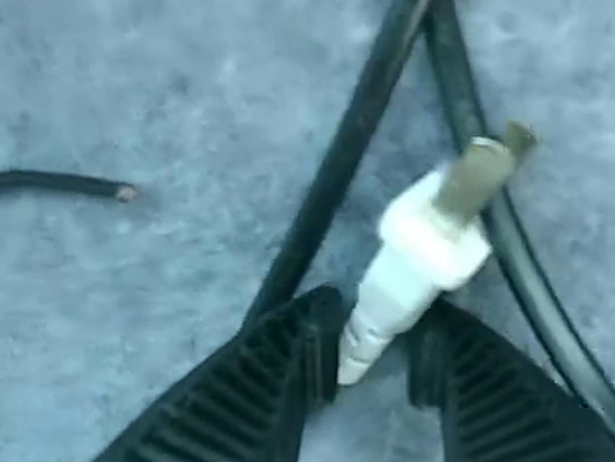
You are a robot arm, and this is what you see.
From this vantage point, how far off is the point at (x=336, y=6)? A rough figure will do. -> 10 centimeters
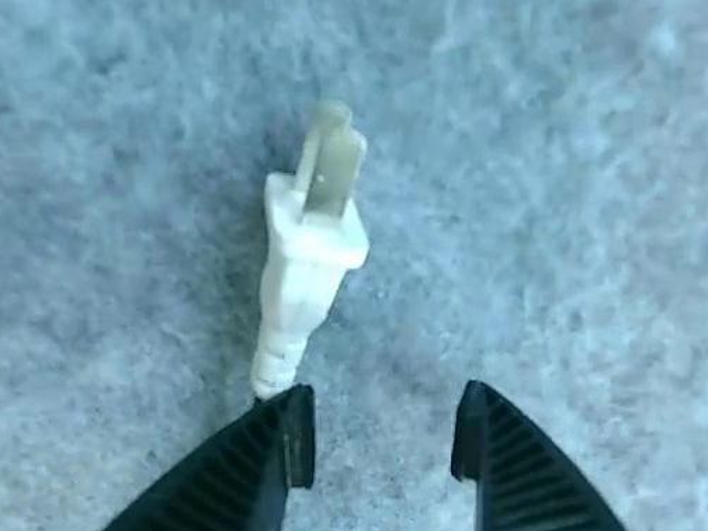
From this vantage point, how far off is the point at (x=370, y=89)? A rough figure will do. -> 10 centimeters
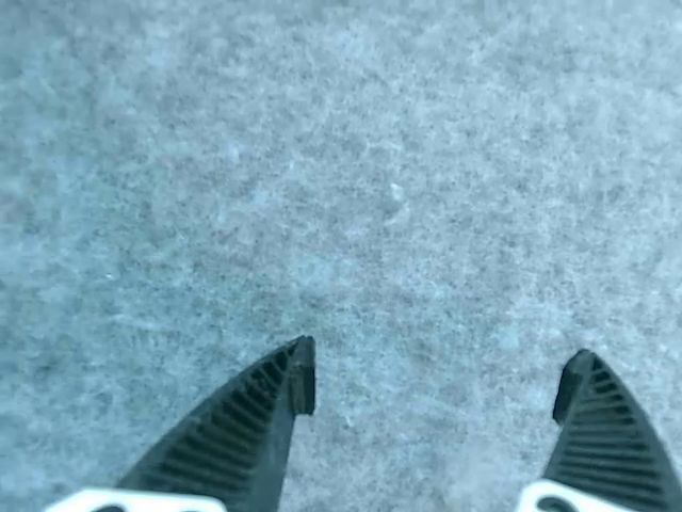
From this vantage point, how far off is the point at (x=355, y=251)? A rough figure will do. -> 14 centimeters
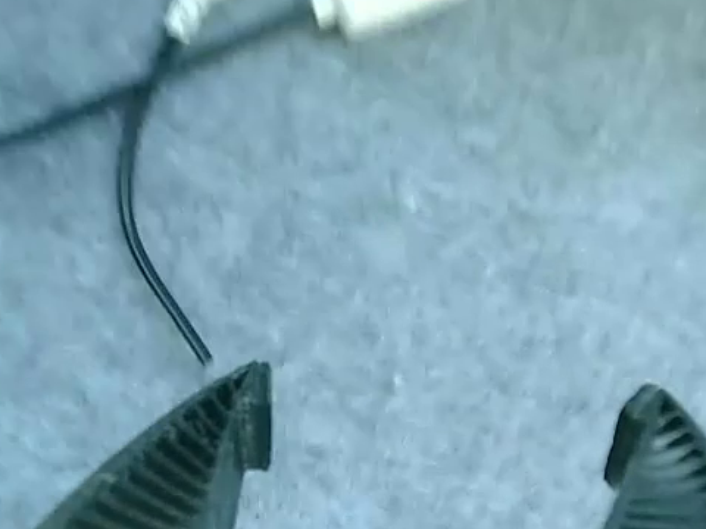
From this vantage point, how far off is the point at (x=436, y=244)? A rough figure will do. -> 24 centimeters
